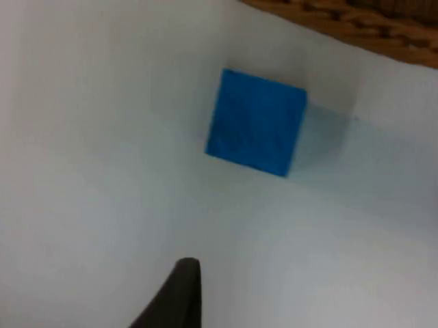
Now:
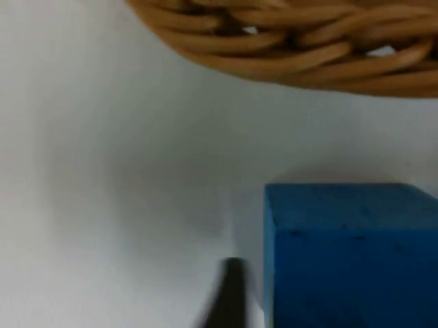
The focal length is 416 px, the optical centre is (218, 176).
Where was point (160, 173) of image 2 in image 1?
[194, 63]
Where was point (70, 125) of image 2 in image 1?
[160, 29]
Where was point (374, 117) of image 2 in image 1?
[301, 62]
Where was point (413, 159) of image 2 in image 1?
[314, 88]
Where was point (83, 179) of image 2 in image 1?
[157, 56]
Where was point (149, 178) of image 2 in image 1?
[188, 64]
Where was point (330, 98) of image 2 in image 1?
[284, 47]
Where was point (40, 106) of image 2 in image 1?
[149, 16]
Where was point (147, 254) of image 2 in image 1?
[175, 103]
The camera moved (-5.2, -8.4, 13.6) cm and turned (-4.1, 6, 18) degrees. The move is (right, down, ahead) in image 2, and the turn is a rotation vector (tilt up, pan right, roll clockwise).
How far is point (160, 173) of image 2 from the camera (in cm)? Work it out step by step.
In image 1: (194, 63)
Lens distortion: small
With the camera's turn undone = (194, 63) rotated by (4.1, -6, -18) degrees = (110, 49)
Shift in y = 49 − 173 = -124 px
Pixels from centre = 49 − 176 = -127 px
Depth = (focal length × move down − pixels from centre × move ahead) ÷ shift = (416 × (-8.4) − (-127) × 13.6) ÷ (-124) = (-3494.4 − (-1727.2)) ÷ (-124) = -1767.2 ÷ (-124) = 14.3 cm
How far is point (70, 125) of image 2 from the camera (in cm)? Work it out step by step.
In image 1: (160, 29)
Lens distortion: small
With the camera's turn undone = (160, 29) rotated by (4.1, -6, -18) degrees = (63, 24)
Shift in y = 24 − 125 = -101 px
Pixels from centre = 24 − 176 = -152 px
Depth = (focal length × move down − pixels from centre × move ahead) ÷ shift = (416 × (-8.4) − (-152) × 13.6) ÷ (-101) = (-3494.4 − (-2067.2)) ÷ (-101) = -1427.2 ÷ (-101) = 14.1 cm
